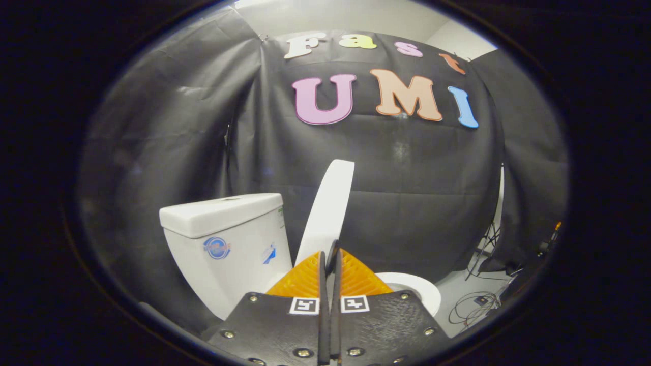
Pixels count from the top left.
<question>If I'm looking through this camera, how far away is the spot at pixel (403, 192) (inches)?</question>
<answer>26 in</answer>
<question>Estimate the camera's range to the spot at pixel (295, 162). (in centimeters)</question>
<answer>72 cm</answer>
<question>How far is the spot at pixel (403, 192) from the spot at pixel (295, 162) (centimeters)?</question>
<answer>49 cm</answer>
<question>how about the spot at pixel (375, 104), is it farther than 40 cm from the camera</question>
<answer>yep</answer>
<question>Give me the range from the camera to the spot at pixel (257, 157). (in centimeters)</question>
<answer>69 cm</answer>
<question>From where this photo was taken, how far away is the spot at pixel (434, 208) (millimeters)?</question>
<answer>630 mm</answer>
